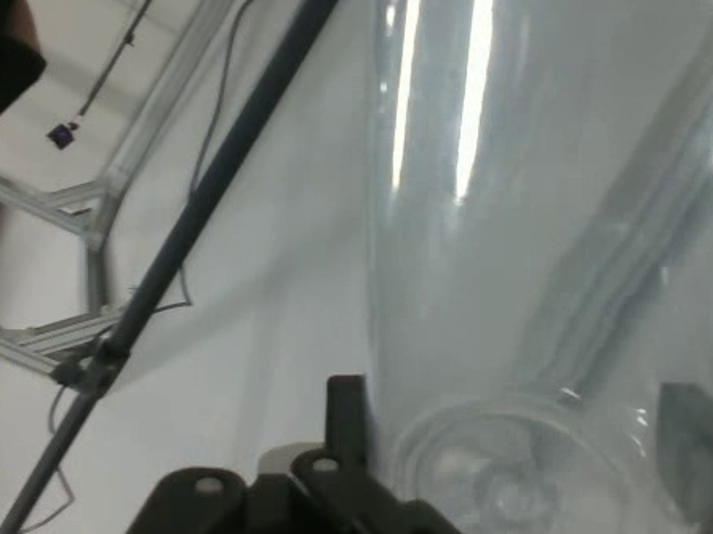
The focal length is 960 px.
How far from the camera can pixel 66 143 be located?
5.325m

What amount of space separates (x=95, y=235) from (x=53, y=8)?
3.909 feet

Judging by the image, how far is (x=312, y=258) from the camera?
187.5 cm

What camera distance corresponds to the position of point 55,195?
206.53 inches

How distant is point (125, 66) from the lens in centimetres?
506.6

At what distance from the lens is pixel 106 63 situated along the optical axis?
5.065 meters

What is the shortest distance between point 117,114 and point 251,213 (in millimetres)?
3145

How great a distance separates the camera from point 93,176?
542.4 centimetres

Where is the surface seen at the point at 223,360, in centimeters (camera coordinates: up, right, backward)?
(-20.2, -28.7, -208.5)

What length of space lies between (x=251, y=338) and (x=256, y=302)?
0.322 ft

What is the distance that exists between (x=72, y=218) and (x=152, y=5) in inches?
46.27

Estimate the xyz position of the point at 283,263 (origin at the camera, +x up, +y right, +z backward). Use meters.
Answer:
(0.008, -0.151, -2.008)

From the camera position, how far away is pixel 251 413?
5.997 ft

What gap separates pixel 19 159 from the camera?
5379 mm

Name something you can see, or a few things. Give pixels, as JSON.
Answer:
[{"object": "jar", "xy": [560, 208]}]
